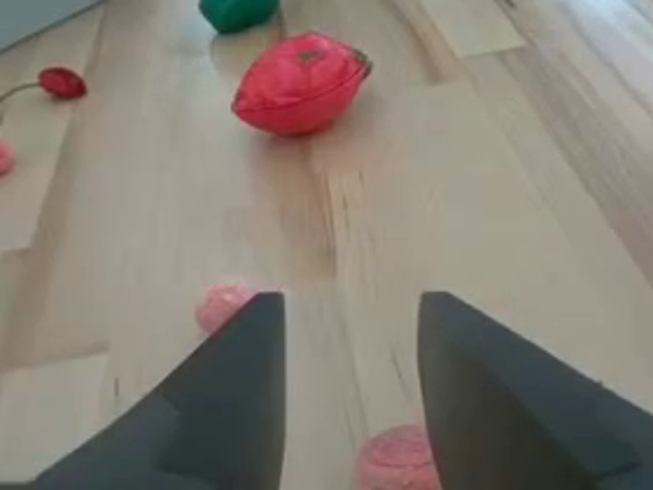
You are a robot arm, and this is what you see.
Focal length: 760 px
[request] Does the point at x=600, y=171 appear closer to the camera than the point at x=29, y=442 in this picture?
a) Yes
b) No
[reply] b)
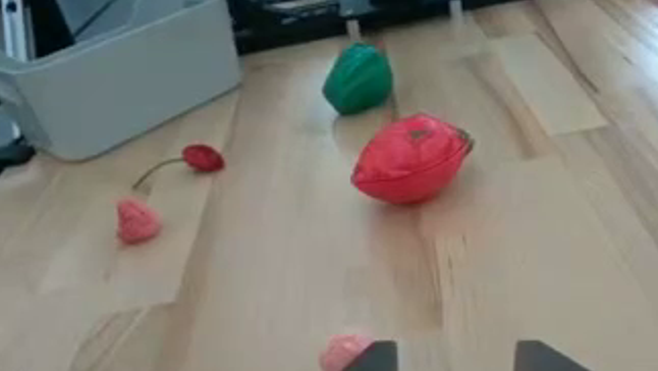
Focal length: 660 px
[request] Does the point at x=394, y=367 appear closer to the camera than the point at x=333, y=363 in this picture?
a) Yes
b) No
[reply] a)
